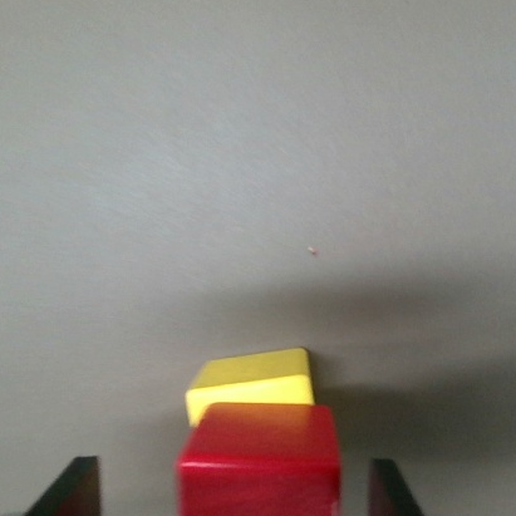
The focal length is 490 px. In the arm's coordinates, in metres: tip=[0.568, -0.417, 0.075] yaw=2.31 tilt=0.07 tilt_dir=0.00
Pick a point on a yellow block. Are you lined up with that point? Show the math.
Yellow block: at (252, 381)
Where the gripper would land: (235, 471)
Error right in the image ≈ 0.003 m
Error up in the image ≈ 0.018 m
Image right, in the arm's axes = (cos(yaw), sin(yaw)) = (cos(2.31), sin(2.31)) = (-0.674, 0.739)
Image up, in the arm's axes = (-sin(yaw), cos(yaw)) = (-0.739, -0.674)
Move = error right × image right + error up × image up = 0.003 × (-0.674, 0.739) + 0.018 × (-0.739, -0.674) = (-0.015, -0.010) m
Target = tip + move = (0.568, -0.417) + (-0.015, -0.010) = (0.553, -0.427) m
Length of the move = √((-0.015)² + (-0.010)²) = 0.018 m
Lined up (within 0.02 m)? 0.018 < 0.02, so yes
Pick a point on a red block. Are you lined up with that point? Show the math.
Red block: at (260, 490)
Where the gripper would land: (235, 471)
Error right in the image ≈ 0.009 m
Error up in the image ≈ 0.004 m
Image right, in the arm's axes = (cos(yaw), sin(yaw)) = (cos(2.31), sin(2.31)) = (-0.674, 0.739)
Image up, in the arm's axes = (-sin(yaw), cos(yaw)) = (-0.739, -0.674)
Move = error right × image right + error up × image up = 0.009 × (-0.674, 0.739) + 0.004 × (-0.739, -0.674) = (-0.009, 0.004) m
Target = tip + move = (0.568, -0.417) + (-0.009, 0.004) = (0.559, -0.413) m
Length of the move = √((-0.009)² + 0.004²) = 0.010 m
Lined up (within 0.02 m)? 0.010 < 0.02, so yes
